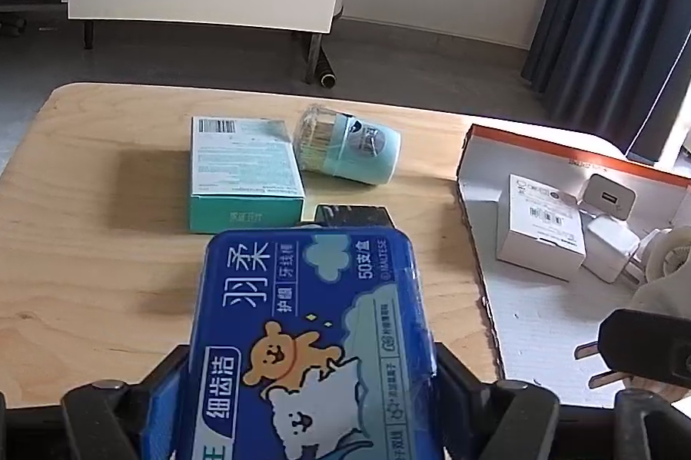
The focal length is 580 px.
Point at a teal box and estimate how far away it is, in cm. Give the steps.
Pixel: (243, 164)
Opposite edges: (190, 174), (299, 178)
Span in pixels = √((299 − 190)² + (178 − 174)²) = 109 px
Physical span ≈ 6.7 cm
Distance = focal length × physical span ÷ span in pixels = 580 × 6.7 ÷ 109 = 35.7 cm
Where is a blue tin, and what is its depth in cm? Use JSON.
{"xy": [307, 386], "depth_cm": 11.8}
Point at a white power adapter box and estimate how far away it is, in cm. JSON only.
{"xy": [537, 220], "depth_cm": 37.0}
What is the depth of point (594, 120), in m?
1.382
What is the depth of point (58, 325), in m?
0.273
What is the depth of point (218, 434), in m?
0.111
